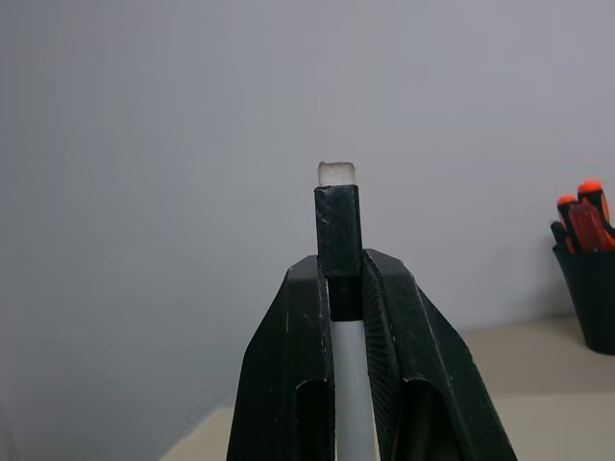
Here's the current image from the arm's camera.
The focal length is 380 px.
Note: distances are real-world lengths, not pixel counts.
> How much is the distance from the spot at pixel (x=580, y=319) to the spot at pixel (x=593, y=184)?
161 millimetres
> What's the distance to the spot at pixel (x=594, y=193) from the camera position?
425 millimetres
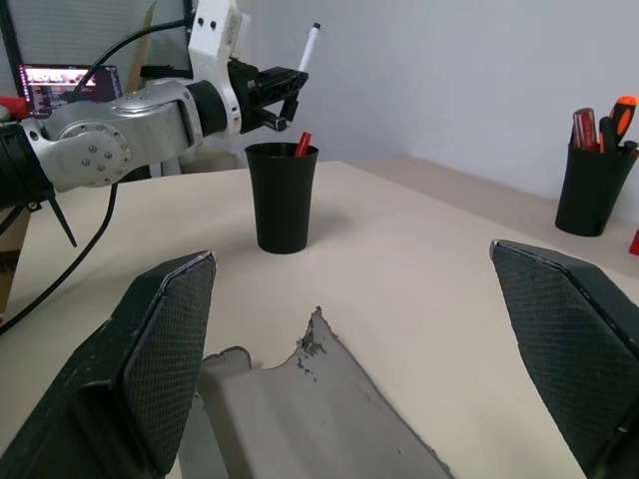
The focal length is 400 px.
> How much is the distance from the spot at pixel (x=49, y=308) to the spot at pixel (x=603, y=442)?
405 millimetres
> What's the distance to the spot at pixel (x=216, y=111) from the camera position?
357 millimetres
